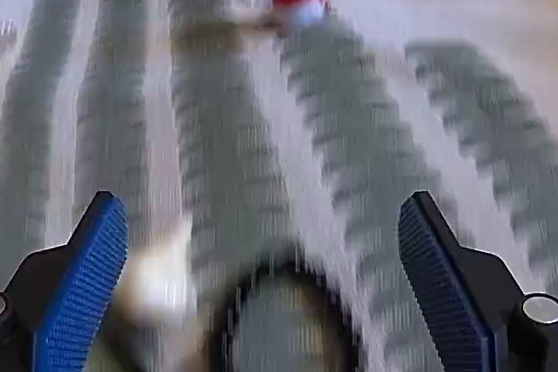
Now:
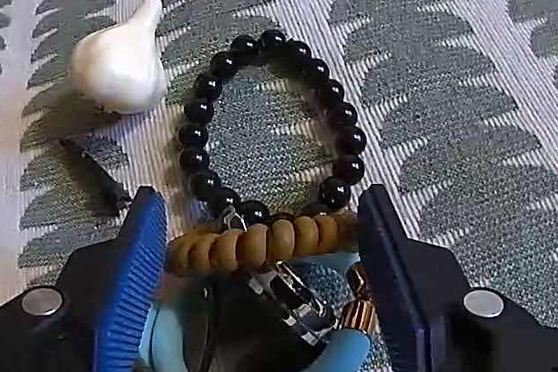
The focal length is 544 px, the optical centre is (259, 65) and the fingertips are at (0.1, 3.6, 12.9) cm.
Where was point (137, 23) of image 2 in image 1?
[170, 249]
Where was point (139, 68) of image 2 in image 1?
[172, 297]
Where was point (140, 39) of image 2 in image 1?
[173, 266]
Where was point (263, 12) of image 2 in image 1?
[285, 220]
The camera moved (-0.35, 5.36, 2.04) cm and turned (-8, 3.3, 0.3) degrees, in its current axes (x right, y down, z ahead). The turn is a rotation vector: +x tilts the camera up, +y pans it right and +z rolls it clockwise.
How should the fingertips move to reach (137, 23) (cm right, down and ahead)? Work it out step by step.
Same point in image 1: (170, 249)
Lens distortion: small
Corrected for the turn = (170, 249) rotated by (8, -3.3, -0.3) degrees = (142, 170)
Shift in y = 170 − 23 = 147 px
Pixels from centre = 170 − 65 = 105 px
Depth = (focal length × move down − pixels from centre × move ahead) / shift = (544 × 5.36 − 105 × 2.04) / 147 = (2915.84 − 214.2) / 147 = 2701.64 / 147 = 18.4 cm
Right of the camera = (x − centre x) × depth / focal length = (137 − 259) × 18.4 / 544 = -4.1 cm
Down from the camera = (y − centre y) × depth / focal length = (23 − 65) × 18.4 / 544 = -1.4 cm
From the fingertips = (right, down, depth) − fingertips = (-4.1, -1.4, 18.4) − (0.1, 3.6, 12.9) = (-4.2, -5.0, 5.5) cm
Between the fingers? no
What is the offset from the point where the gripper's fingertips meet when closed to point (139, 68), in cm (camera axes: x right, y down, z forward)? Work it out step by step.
Same point in image 1: (172, 297)
Lens distortion: too large to triangulate
Depth ≈ 16.8 cm
Right of the camera = (x − centre x) × depth / focal length = (139 − 259) × 16.8 / 544 = -3.7 cm
Down from the camera = (y − centre y) × depth / focal length = (68 − 65) × 16.8 / 544 = 0.1 cm
From the fingertips = (right, down, depth) − fingertips = (-3.7, 0.1, 16.8) − (0.1, 3.6, 12.9) = (-3.8, -3.5, 3.9) cm
Between the fingers? no
